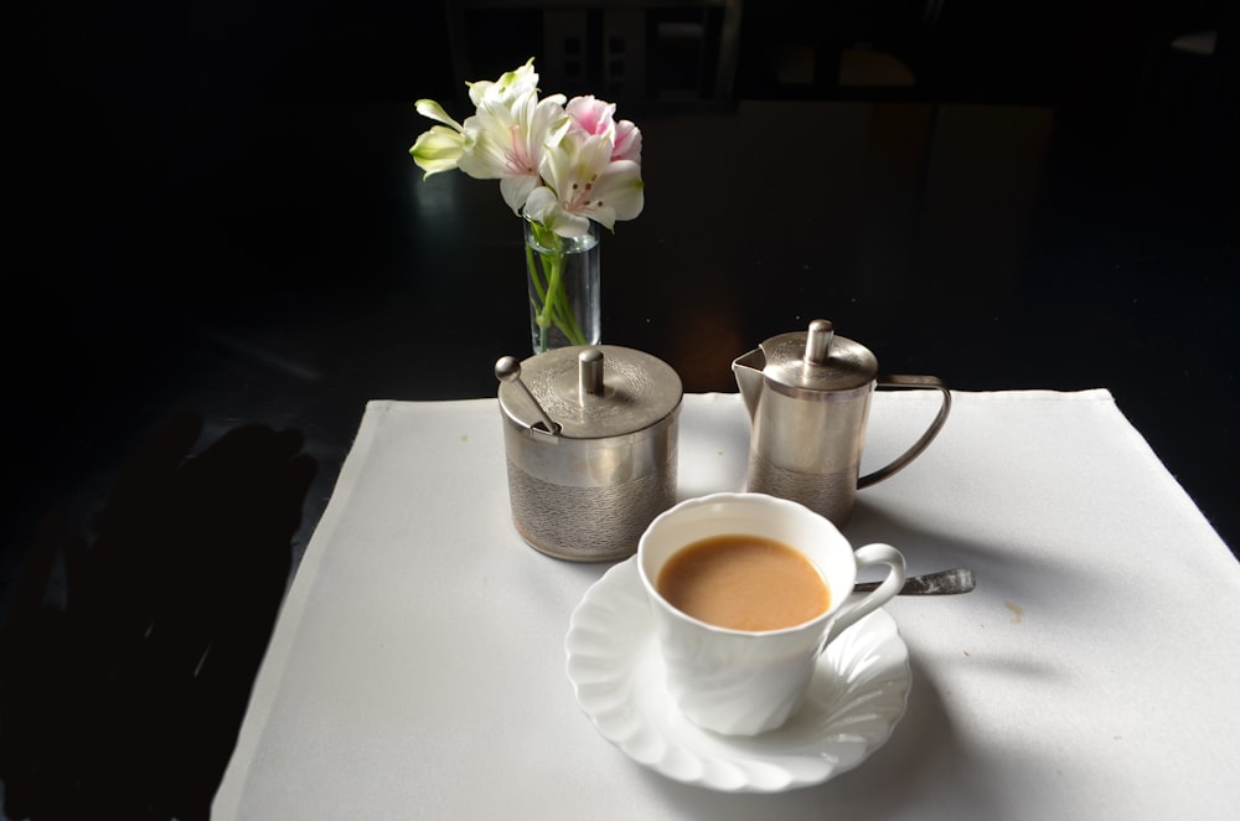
Operator: how far between the white ceramic teacup at x=754, y=657 and the sugar bowl lid at x=587, y=392
Round it.
Robot: 0.16m
Operator: How wide does the white saucer measure? Round it.
Robot: 0.14m
Operator: Camera distance of the white saucer? Round it.
Robot: 0.49m
Operator: Check whether the width of the silver sugar bowl is under 0.1m. Return a boolean.
Robot: True
Operator: How wide is the glass vase, so I know how far to open the claw? Round it.
Robot: 0.04m
Operator: Do you know how wide the white ceramic teacup is? Round it.
Robot: 0.09m
